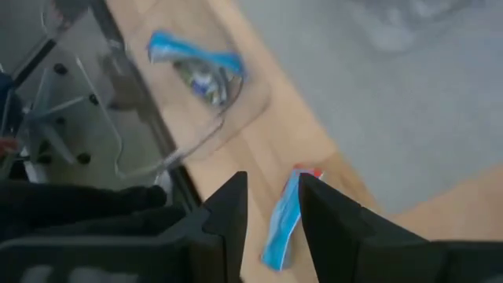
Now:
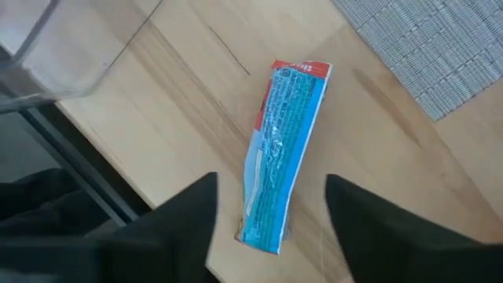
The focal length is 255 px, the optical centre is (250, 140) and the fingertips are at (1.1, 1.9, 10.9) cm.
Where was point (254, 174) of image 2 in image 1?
[274, 224]
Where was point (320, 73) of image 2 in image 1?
[317, 174]
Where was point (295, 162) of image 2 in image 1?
[295, 217]
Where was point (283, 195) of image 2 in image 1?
[286, 235]
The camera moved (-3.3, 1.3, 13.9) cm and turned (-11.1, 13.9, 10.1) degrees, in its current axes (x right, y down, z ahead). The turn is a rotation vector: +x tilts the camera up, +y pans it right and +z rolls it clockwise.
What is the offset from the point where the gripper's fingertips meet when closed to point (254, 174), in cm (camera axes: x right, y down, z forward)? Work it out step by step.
In image 1: (274, 224)
Lens distortion: small
With the camera's turn undone = (274, 224) rotated by (11.1, -13.9, -10.1) degrees = (222, 172)
Shift in x = 222 − 254 = -32 px
Pixels from centre = 222 − 250 = -28 px
Depth = (focal length × move right − pixels from centre × move ahead) ÷ shift = (255 × (-3.3) − (-28) × 13.9) ÷ (-32) = (-841.5 − (-389.2)) ÷ (-32) = -452.3 ÷ (-32) = 14.1 cm
Right of the camera = (x − centre x) × depth ÷ focal length = (254 − 250) × 14.1 ÷ 255 = 0.2 cm
Down from the camera = (y − centre y) × depth ÷ focal length = (174 − 140) × 14.1 ÷ 255 = 1.9 cm
Offset = (right, down, depth) − fingertips = (0.2, 1.9, 14.1) − (1.1, 1.9, 10.9) = (-0.9, 0.0, 3.2) cm
Between the fingers? no
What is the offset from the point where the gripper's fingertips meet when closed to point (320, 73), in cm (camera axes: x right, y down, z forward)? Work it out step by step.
In image 1: (317, 174)
Lens distortion: small
With the camera's turn undone = (317, 174) rotated by (11.1, -13.9, -10.1) degrees = (254, 118)
Shift in x = 254 − 320 = -66 px
Pixels from centre = 254 − 250 = 4 px
Depth = (focal length × move right − pixels from centre × move ahead) ÷ shift = (255 × (-3.3) − 4 × 13.9) ÷ (-66) = (-841.5 − 55.6) ÷ (-66) = -897.1 ÷ (-66) = 13.6 cm
Right of the camera = (x − centre x) × depth ÷ focal length = (320 − 250) × 13.6 ÷ 255 = 3.7 cm
Down from the camera = (y − centre y) × depth ÷ focal length = (73 − 140) × 13.6 ÷ 255 = -3.6 cm
Offset = (right, down, depth) − fingertips = (3.7, -3.6, 13.6) − (1.1, 1.9, 10.9) = (2.6, -5.5, 2.7) cm
Between the fingers? no
